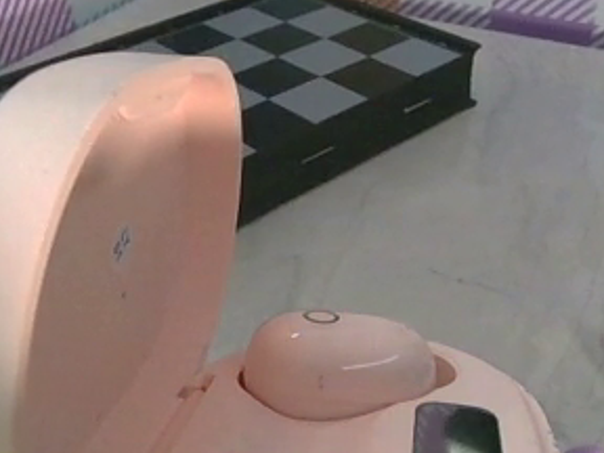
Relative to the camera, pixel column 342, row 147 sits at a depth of forty-six centimetres.
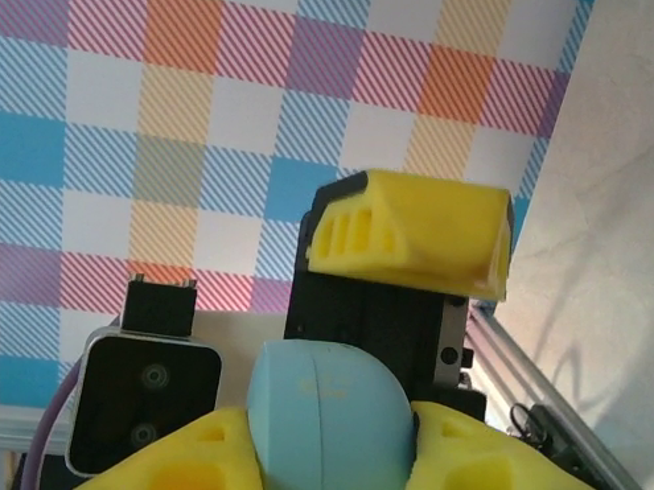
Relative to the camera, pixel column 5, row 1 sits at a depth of fifty-nine centimetres.
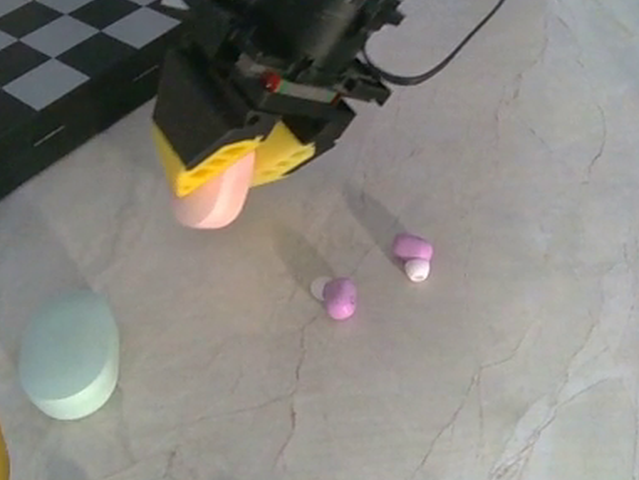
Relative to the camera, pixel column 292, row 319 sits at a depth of thirty-three centimetres.
